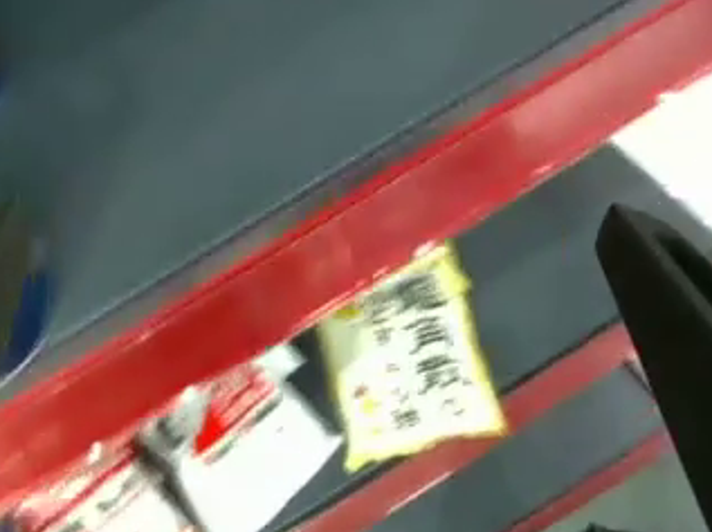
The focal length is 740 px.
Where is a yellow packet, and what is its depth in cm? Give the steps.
Pixel: (416, 400)
Edges: (330, 374), (474, 338)
Apparent size = sqrt((474 - 330)**2 + (374 - 338)**2) = 148 px
Real size ~ 12.7 cm
Depth = focal length * real size / apparent size = 740 * 12.7 / 148 = 63.5 cm
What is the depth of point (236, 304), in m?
0.275
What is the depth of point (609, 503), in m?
1.020
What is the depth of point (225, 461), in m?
0.633
